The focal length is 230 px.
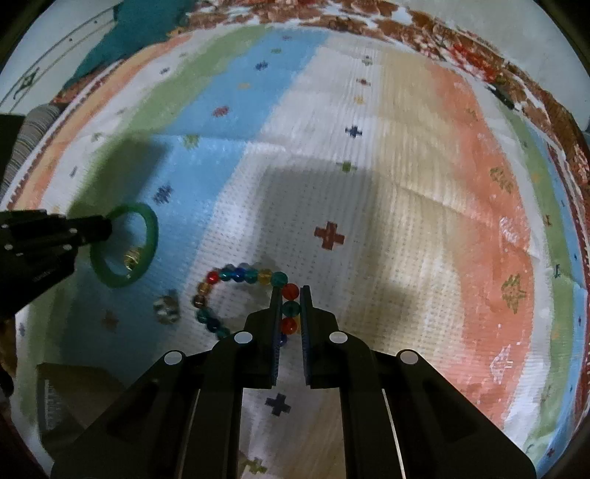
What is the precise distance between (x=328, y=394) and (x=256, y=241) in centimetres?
10.9

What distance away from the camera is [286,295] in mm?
125

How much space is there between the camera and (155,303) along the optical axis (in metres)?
0.132

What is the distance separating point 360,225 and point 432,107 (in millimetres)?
224

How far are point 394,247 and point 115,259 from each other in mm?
219

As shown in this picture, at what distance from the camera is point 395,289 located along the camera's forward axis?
0.137 metres

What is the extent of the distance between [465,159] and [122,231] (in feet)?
1.144

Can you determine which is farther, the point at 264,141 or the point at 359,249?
the point at 264,141

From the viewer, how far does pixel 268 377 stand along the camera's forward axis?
0.200 feet

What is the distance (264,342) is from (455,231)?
168 millimetres

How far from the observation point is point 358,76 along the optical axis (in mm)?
236

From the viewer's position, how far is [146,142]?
0.194m

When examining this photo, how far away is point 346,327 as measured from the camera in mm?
129

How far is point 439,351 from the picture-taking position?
0.397ft

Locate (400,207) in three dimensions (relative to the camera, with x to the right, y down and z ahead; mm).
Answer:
(80, -25, 157)

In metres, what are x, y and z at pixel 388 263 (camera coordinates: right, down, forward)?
(0.063, 0.015, 0.143)

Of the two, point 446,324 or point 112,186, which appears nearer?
point 446,324

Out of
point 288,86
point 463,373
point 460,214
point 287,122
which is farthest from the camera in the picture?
point 288,86

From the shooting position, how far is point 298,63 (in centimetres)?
24.7

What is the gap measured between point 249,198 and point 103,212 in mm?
153

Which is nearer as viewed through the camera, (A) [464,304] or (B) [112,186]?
(A) [464,304]

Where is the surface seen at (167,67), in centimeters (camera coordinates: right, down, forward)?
(-22.6, -30.9, 26.8)

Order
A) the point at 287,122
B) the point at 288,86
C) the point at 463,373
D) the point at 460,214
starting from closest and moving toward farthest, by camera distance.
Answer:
the point at 463,373
the point at 460,214
the point at 287,122
the point at 288,86
